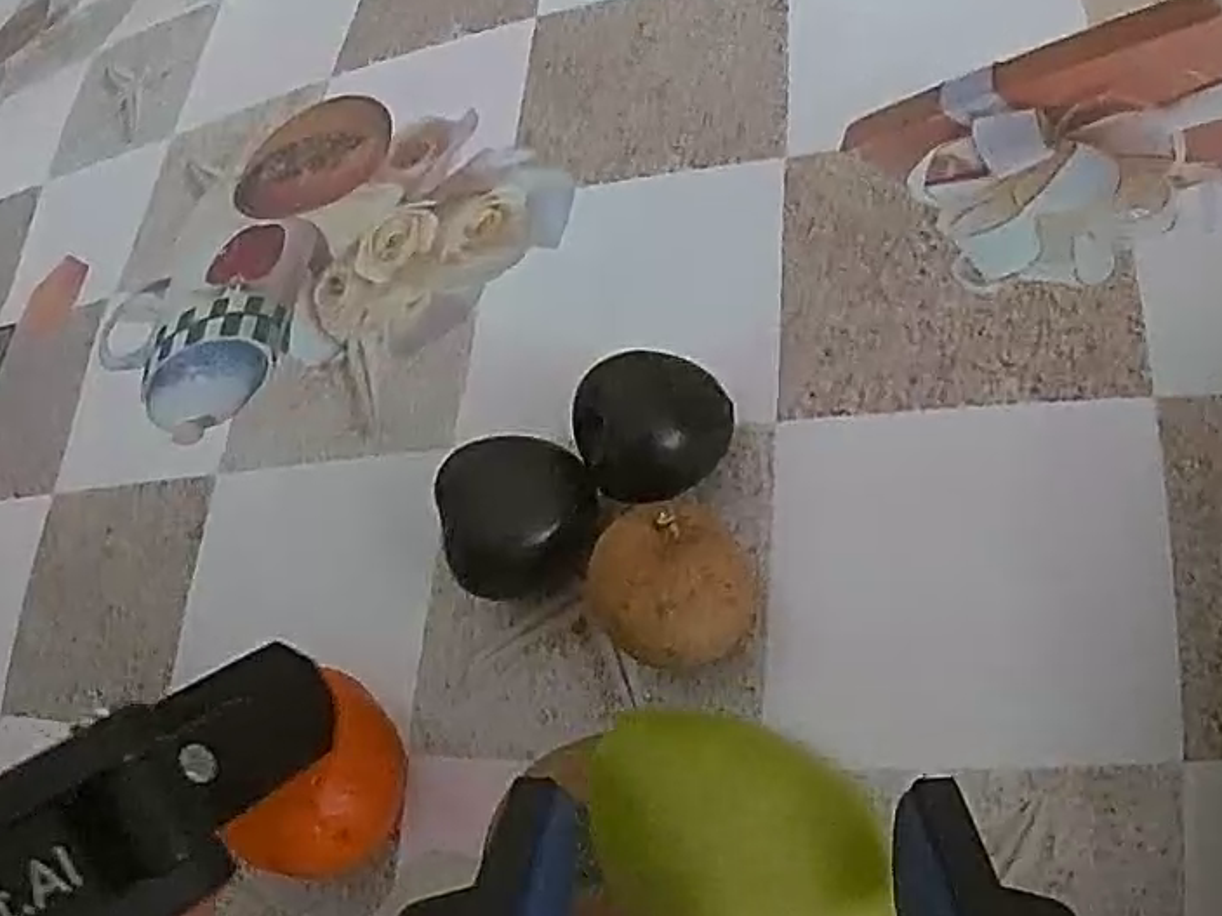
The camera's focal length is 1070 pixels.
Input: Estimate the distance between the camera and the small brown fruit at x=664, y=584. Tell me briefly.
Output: I'd say 159 millimeters.
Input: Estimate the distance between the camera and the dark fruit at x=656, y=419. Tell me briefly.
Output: I'd say 173 millimeters.
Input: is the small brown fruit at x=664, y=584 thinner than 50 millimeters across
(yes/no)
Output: yes
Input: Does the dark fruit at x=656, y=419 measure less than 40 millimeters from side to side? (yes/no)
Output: yes
